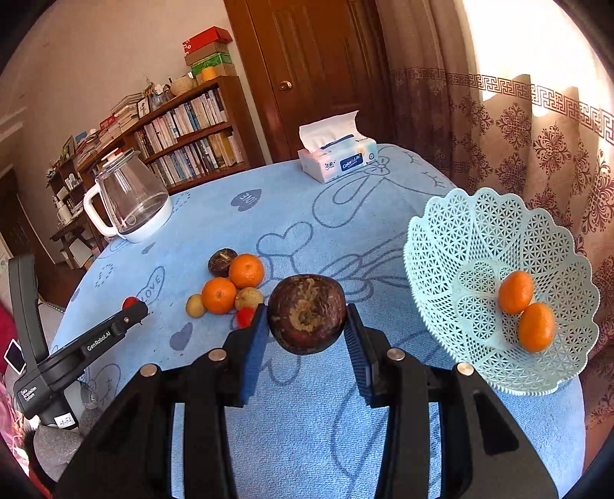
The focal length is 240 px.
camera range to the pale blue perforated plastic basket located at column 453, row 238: 21.2 centimeters.
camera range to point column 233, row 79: 99.3 centimeters.
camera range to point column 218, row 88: 96.8 centimeters.
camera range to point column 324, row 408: 14.9 centimeters.
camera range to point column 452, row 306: 17.9 centimeters.
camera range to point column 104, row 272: 36.2 centimeters.
